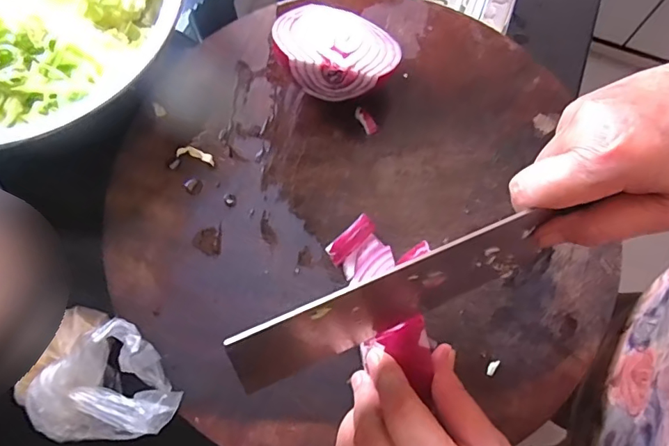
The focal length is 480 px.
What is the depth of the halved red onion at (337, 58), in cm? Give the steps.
Edge pixels: (278, 50), (401, 50)
True span ~ 9.2 cm
Span in pixels = 401 - 278 = 123 px
Distance = focal length * true span / span in pixels = 480 * 9.2 / 123 = 35.9 cm
